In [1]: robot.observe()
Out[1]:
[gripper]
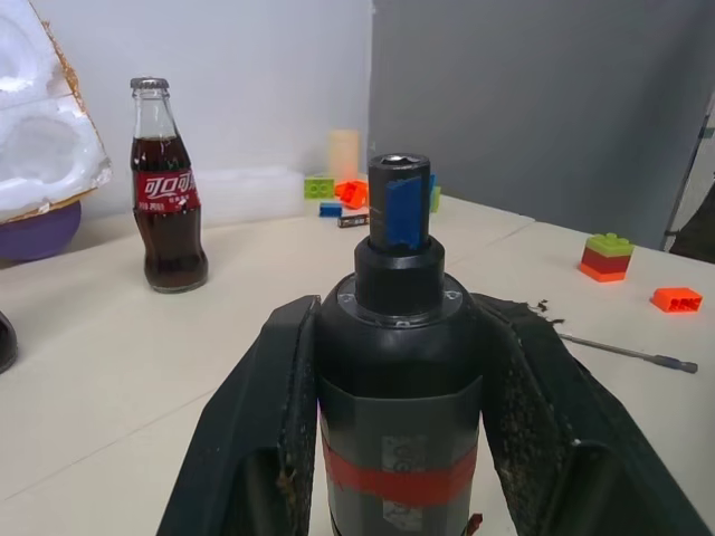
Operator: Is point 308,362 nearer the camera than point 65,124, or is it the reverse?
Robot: Point 308,362
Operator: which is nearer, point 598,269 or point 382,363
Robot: Point 382,363
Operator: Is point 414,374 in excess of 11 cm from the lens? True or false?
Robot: False
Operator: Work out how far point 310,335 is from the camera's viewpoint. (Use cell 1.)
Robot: Approximately 8.1 cm
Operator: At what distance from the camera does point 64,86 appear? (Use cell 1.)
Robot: Approximately 46.6 cm
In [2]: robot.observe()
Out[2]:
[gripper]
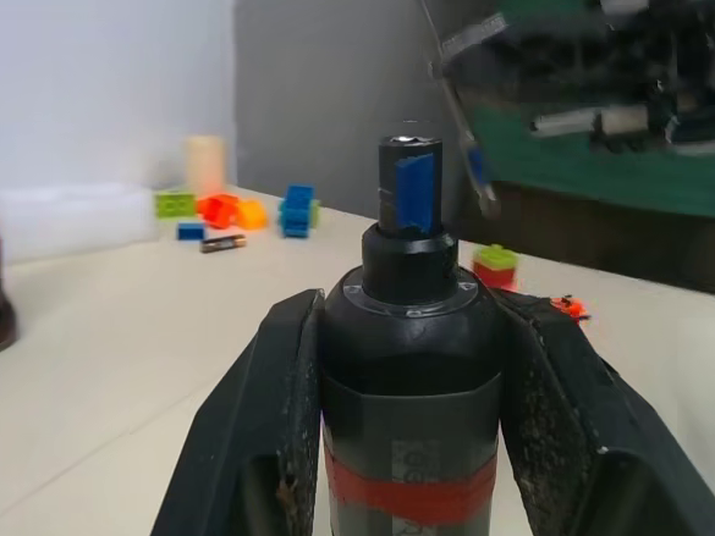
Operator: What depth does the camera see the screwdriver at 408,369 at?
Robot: Approximately 7.6 cm
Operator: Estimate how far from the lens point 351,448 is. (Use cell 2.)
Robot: Approximately 8.6 cm
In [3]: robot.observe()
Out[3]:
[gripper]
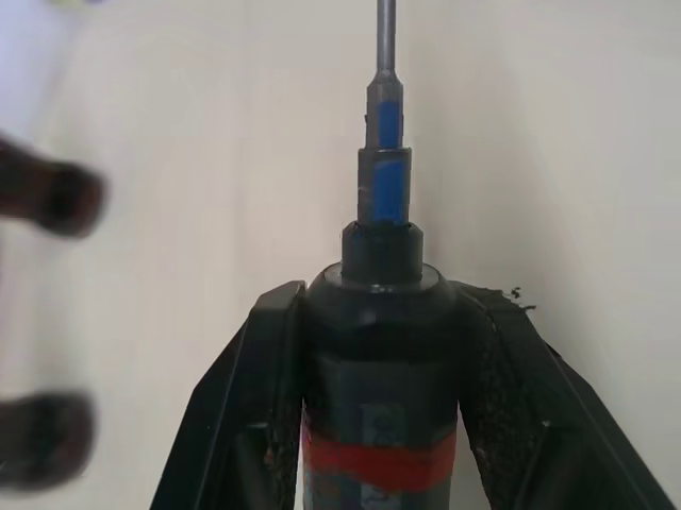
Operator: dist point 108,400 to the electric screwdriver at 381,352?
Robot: Approximately 21.0 cm
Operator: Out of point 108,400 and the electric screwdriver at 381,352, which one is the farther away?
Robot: Point 108,400
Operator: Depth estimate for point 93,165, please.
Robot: Approximately 30.9 cm
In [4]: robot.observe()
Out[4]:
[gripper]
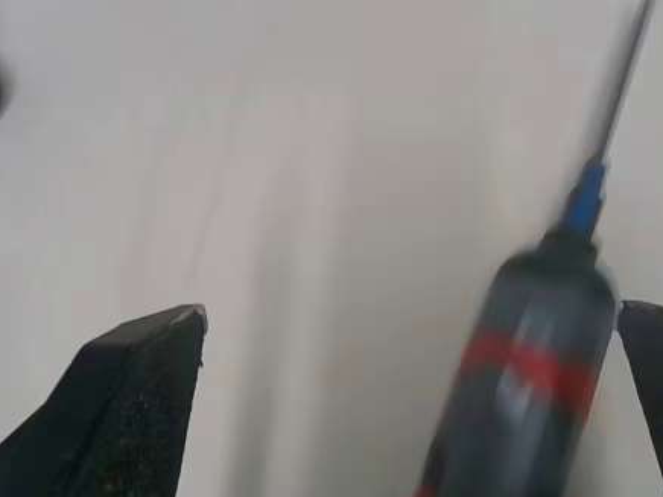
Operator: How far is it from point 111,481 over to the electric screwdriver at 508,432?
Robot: Approximately 9.0 cm
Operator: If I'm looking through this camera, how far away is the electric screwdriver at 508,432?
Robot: Approximately 12.9 cm
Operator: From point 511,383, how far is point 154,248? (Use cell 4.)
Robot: Approximately 14.4 cm
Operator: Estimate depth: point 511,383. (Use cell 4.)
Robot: Approximately 13.4 cm
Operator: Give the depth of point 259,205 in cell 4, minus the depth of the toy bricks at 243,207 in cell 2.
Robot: -44.2 cm
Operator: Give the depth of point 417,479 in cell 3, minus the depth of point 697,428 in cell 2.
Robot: -24.5 cm
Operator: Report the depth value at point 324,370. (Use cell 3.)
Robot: Approximately 7.7 cm
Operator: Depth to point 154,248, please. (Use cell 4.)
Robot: Approximately 22.6 cm
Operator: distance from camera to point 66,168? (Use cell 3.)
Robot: Approximately 32.8 cm
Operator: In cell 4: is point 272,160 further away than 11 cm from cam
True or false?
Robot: True
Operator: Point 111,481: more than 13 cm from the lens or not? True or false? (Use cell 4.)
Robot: False
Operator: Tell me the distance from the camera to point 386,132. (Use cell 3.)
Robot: Approximately 7.5 cm
